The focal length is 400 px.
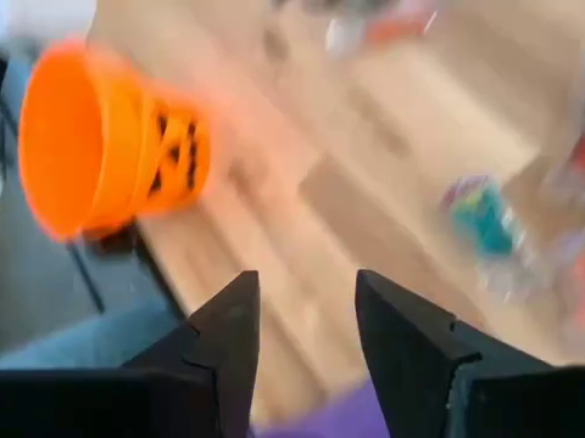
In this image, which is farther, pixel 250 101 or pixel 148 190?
pixel 250 101

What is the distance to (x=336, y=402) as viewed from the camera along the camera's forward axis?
1.023 ft

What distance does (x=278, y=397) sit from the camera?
345 millimetres

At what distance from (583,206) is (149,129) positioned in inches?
11.37

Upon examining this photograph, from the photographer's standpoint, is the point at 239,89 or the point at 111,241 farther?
the point at 111,241

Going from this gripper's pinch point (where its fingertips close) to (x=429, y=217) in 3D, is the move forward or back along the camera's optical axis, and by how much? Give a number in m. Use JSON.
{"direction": "forward", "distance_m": 0.154}

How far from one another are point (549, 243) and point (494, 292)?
0.137ft

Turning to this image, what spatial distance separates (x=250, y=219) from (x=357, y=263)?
10.7 cm

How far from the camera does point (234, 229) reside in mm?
363

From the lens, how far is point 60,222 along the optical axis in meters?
0.31

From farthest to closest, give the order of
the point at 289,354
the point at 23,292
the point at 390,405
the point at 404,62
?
the point at 23,292 > the point at 289,354 > the point at 404,62 > the point at 390,405

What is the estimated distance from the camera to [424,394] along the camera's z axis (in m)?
0.07

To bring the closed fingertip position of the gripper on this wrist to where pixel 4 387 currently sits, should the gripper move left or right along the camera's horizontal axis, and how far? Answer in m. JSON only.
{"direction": "left", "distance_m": 0.031}

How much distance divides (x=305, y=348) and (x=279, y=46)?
0.25 metres

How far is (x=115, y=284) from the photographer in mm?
1982

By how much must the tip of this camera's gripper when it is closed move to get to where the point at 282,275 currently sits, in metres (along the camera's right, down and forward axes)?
(-0.015, 0.030, 0.225)

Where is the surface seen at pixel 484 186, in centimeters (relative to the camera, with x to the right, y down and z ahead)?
(11.4, -1.9, 24.0)

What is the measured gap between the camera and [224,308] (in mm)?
79

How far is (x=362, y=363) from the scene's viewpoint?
29.8 centimetres

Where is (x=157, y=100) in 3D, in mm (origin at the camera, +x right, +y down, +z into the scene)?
(-113, -100, 326)

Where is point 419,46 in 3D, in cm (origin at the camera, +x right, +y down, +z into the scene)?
(8.3, -11.3, 26.1)

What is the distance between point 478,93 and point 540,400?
23.9cm

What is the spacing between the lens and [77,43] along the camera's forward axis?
0.49 m

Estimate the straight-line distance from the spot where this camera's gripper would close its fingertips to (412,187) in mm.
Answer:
181

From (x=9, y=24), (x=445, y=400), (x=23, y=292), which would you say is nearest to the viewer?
(x=445, y=400)

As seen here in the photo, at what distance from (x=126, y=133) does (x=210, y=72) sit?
4.82 inches
